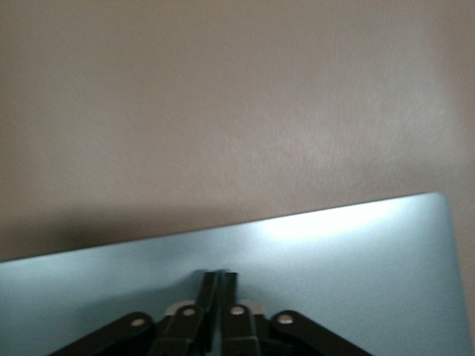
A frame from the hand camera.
How far in front of the end effector tip, along its axis, is the silver-grey laptop at (368, 270)? Answer in millimeters.
24 millimeters
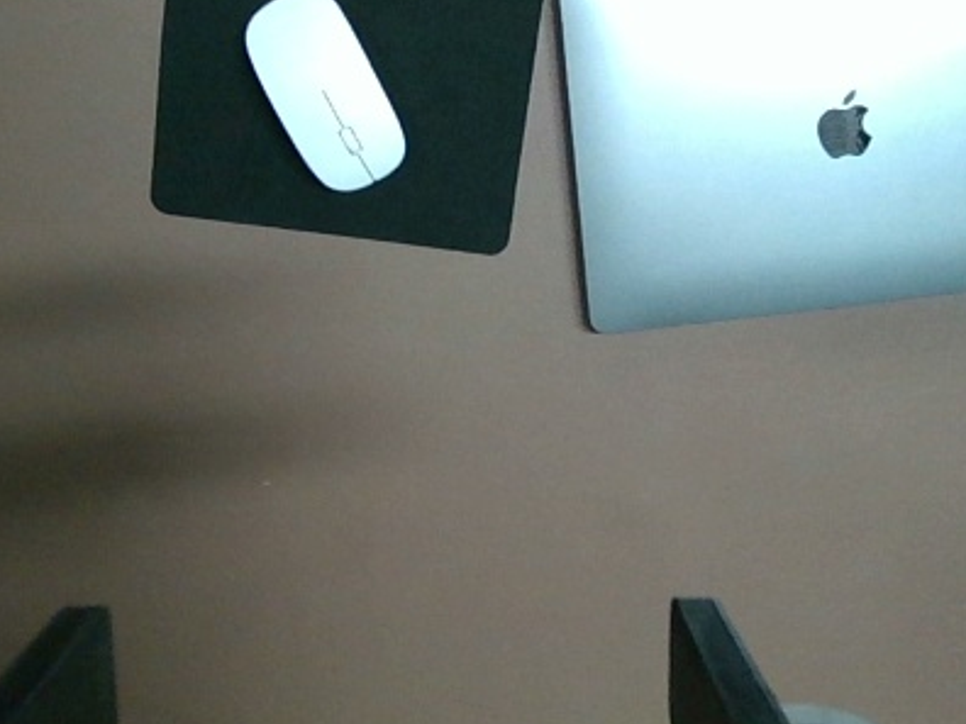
How far in front of the end effector tip, along its axis, is the silver-grey laptop at (825, 120)? Answer in millimeters.
377 millimeters
